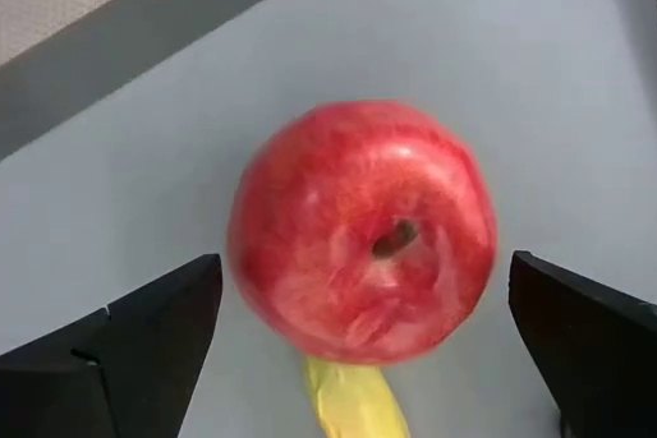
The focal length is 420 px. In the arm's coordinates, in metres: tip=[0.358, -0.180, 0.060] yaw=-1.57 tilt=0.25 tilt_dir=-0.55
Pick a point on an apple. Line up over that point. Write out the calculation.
Apple: pixel (362, 227)
Going straight down, the gripper lands at: (373, 275)
Offset right in the picture ≈ -0.005 m
Offset up in the picture ≈ 0.015 m
Picture right, in the arm's axes = (cos(yaw), sin(yaw)) = (cos(-1.57), sin(-1.57)) = (0.001, -1.000)
Picture up, in the arm's axes = (-sin(yaw), cos(yaw)) = (1.000, 0.001)
Move = offset right × picture right + offset up × picture up = -0.005 × (0.001, -1.000) + 0.015 × (1.000, 0.001) = (0.015, 0.005) m
New position = tip + move = (0.358, -0.180) + (0.015, 0.005) = (0.373, -0.175) m
Distance to move = √(0.015² + 0.005²) = 0.016 m
Lined up to begin with (within 0.02 m)? 0.016 < 0.02, so yes
